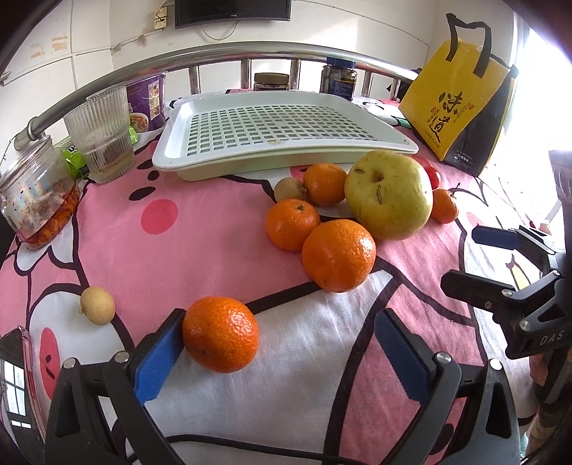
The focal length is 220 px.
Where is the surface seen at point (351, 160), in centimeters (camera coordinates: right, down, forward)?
(7.9, -10.0, 23.3)

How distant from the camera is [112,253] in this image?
13.9 cm

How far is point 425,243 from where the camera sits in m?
0.171

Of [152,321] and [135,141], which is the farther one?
[135,141]

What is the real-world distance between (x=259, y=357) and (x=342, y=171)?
0.498ft

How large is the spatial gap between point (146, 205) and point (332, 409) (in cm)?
21.6

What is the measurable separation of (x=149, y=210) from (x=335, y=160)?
0.199 meters

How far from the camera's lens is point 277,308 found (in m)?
0.128

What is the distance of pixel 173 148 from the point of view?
0.652ft

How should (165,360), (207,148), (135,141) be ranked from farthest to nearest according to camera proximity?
(135,141) → (207,148) → (165,360)

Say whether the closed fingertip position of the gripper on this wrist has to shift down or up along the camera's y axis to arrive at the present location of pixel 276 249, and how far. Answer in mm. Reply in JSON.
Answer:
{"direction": "up", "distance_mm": 33}

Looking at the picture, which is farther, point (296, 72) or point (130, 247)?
point (296, 72)

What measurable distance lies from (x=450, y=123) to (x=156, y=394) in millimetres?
466

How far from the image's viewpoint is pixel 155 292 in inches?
4.97

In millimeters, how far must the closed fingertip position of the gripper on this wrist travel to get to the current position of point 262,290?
15

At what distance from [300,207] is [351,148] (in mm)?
109

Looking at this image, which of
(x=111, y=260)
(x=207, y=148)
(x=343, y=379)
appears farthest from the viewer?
(x=207, y=148)

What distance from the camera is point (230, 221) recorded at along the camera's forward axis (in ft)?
0.554

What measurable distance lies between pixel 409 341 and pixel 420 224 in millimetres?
92

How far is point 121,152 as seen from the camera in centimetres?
19.8

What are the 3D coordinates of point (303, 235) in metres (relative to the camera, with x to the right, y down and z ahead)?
(0.013, -0.007, 0.139)

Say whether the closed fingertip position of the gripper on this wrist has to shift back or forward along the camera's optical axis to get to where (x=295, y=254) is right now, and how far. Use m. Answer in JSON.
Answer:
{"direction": "forward", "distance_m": 0.022}

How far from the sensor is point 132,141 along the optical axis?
0.782 ft

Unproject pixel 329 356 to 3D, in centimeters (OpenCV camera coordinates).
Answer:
(2.6, 6.2, 11.1)

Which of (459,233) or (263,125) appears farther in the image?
(263,125)

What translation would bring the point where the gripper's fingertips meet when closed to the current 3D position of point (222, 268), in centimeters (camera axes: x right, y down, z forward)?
(-4.0, -2.1, 1.2)

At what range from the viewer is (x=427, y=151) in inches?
12.38
